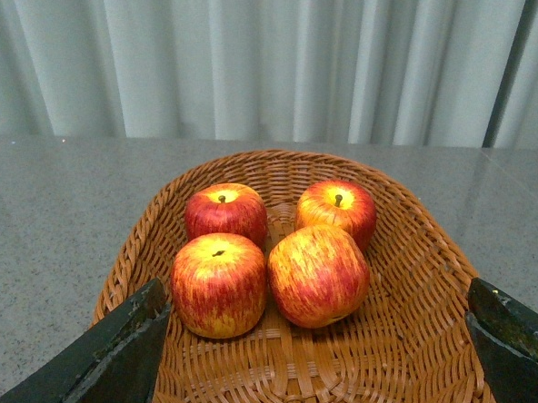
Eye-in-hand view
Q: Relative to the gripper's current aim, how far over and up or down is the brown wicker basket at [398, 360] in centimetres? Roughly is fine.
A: right 7, down 14
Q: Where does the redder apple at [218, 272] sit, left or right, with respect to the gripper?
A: left
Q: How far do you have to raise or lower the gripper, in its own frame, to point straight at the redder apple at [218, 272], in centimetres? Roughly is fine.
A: down 8
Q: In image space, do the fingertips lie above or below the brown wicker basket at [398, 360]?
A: above
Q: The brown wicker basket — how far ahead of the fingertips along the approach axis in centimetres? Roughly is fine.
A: 8
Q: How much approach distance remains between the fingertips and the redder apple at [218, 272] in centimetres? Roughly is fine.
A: 10
